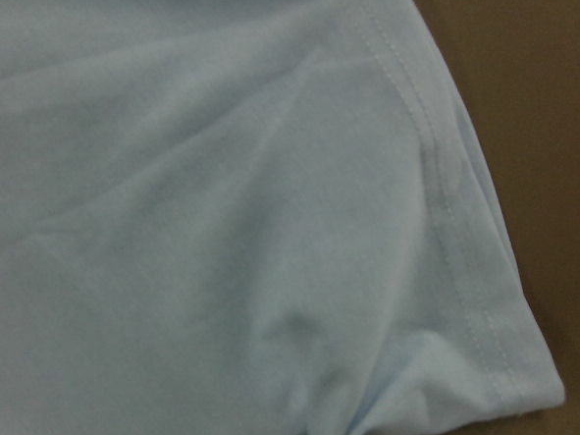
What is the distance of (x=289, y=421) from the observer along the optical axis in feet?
0.497

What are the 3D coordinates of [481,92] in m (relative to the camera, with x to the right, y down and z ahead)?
(0.066, -0.043, 0.159)

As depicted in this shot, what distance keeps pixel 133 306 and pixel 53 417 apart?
0.144ft

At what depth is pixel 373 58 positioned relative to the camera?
0.159 meters

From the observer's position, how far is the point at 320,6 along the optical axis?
6.18 inches

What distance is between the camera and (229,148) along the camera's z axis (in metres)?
0.154

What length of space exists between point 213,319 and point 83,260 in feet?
0.155

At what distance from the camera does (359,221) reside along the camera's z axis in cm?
15.4

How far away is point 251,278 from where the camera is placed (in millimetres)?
154

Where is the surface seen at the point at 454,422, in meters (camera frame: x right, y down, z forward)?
(0.054, 0.068, 0.150)

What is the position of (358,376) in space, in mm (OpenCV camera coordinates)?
(23, 53, 150)

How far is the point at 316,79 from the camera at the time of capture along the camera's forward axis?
158 millimetres

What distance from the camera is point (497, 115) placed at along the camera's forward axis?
158 millimetres

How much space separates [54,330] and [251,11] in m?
0.126

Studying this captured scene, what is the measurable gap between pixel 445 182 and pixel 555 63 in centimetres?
5.8

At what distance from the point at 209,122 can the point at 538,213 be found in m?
0.117

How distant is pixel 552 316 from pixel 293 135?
107mm

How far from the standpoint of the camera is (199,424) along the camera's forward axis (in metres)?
0.150
